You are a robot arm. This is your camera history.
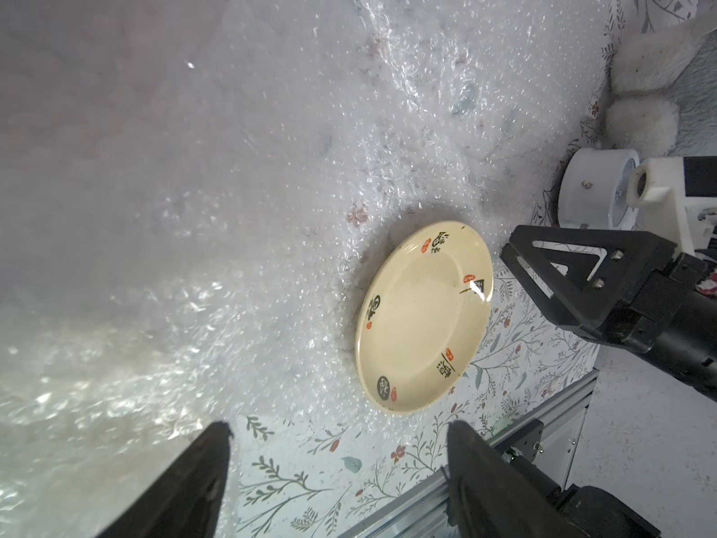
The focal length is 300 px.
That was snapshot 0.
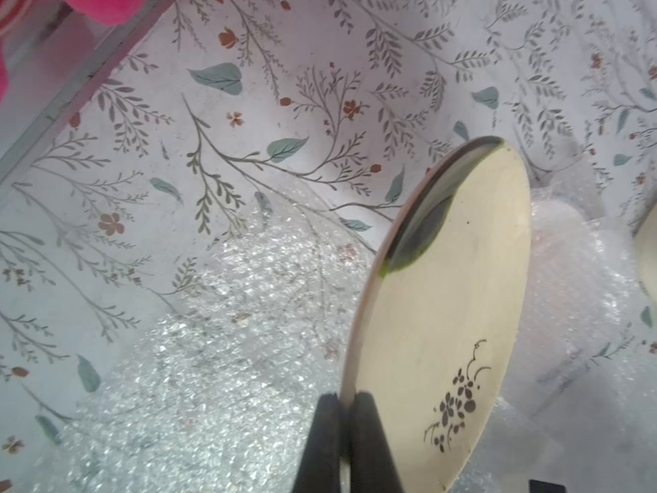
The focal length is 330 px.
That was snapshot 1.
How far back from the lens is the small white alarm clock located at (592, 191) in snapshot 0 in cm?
31
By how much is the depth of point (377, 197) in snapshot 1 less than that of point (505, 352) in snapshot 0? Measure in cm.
10
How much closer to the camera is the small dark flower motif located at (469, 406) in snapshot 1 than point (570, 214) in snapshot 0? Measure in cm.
15
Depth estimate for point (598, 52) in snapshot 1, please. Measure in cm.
28
